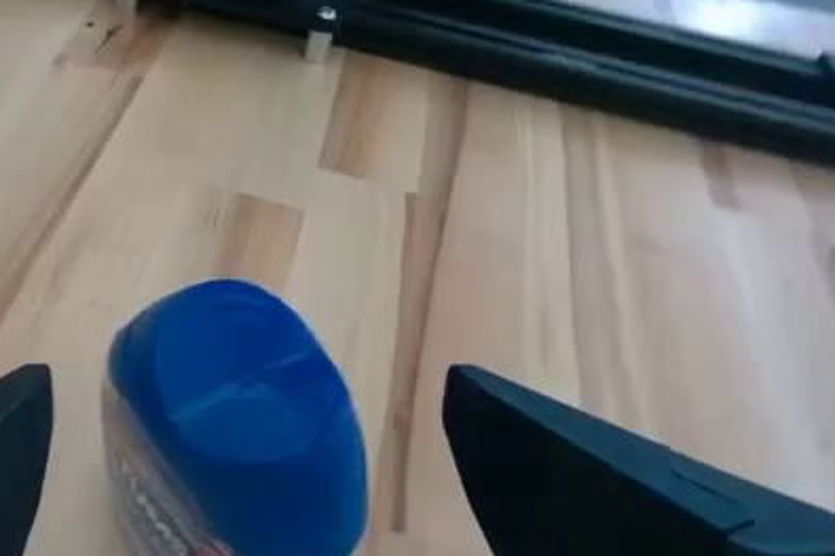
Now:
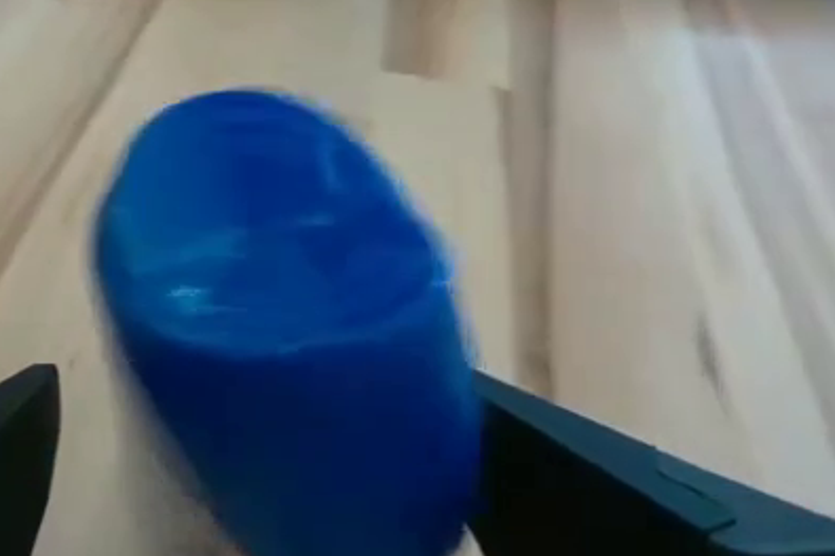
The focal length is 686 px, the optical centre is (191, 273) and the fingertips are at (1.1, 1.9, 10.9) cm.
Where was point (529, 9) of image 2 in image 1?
[443, 121]
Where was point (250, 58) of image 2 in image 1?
[215, 143]
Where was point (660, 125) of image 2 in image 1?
[525, 237]
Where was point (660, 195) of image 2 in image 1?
[514, 297]
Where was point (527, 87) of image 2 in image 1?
[430, 192]
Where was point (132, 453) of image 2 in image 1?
[121, 463]
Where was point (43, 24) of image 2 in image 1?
[41, 91]
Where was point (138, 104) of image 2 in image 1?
[122, 174]
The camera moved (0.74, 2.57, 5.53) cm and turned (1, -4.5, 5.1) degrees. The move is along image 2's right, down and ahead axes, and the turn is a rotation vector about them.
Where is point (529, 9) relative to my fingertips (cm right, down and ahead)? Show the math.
Same point in image 1: (443, 121)
Lens distortion: small
Without the rotation = (443, 121) rotated by (-1, 4.5, -5.1) degrees = (490, 104)
Shift in y = 104 - 9 = 95 px
Pixels from centre = 104 - 273 = -169 px
Depth = (focal length * move down - pixels from centre * move ahead) / shift = (686 * 2.57 - (-169) * 5.53) / 95 = (1763.02 - (-934.57)) / 95 = 2697.59 / 95 = 28.4 cm
Right of the camera ≈ 14.1 cm
Down from the camera ≈ -11.1 cm
From the fingertips = (right, down, depth) - fingertips = (14.1, -11.1, 28.4) - (1.1, 1.9, 10.9) = (13.0, -13.0, 17.5) cm
Between the fingers? no
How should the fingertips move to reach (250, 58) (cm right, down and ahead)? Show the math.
Same point in image 1: (215, 143)
Lens distortion: small
Without the rotation = (215, 143) rotated by (-1, 4.5, -5.1) degrees = (258, 151)
Shift in y = 151 - 58 = 93 px
Pixels from centre = 151 - 273 = -122 px
Depth = (focal length * move down - pixels from centre * move ahead) / shift = (686 * 2.57 - (-122) * 5.53) / 93 = (1763.02 - (-674.66)) / 93 = 2437.68 / 93 = 26.2 cm
Right of the camera = (x - centre x) * depth / focal length = (250 - 191) * 26.2 / 686 = 2.3 cm
Down from the camera = (y - centre y) * depth / focal length = (58 - 273) * 26.2 / 686 = -8.2 cm
From the fingertips = (right, down, depth) - fingertips = (2.3, -8.2, 26.2) - (1.1, 1.9, 10.9) = (1.2, -10.1, 15.3) cm
Between the fingers? no
